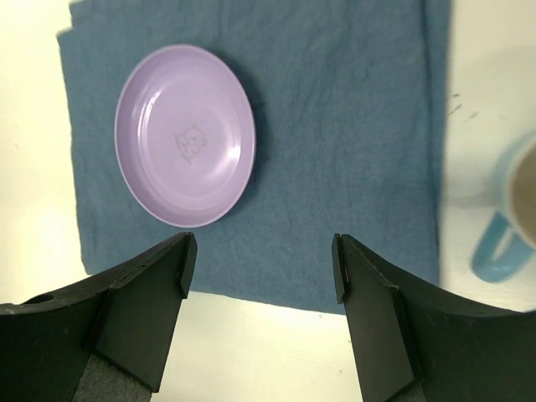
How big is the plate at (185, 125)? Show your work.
True size ≈ 19.9 cm
Edge pixels: (185, 44), (185, 227)
Size in pixels = 227 - 44 = 183 px
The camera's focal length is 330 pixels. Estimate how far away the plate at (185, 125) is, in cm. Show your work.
Depth = focal length · true size / size in pixels = 330 · 19.9 / 183 = 35.9 cm
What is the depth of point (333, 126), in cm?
31.4
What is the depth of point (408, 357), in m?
0.070
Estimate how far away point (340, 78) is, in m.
0.305
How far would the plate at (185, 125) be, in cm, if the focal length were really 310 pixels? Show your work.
Depth = focal length · true size / size in pixels = 310 · 19.9 / 183 = 33.7 cm
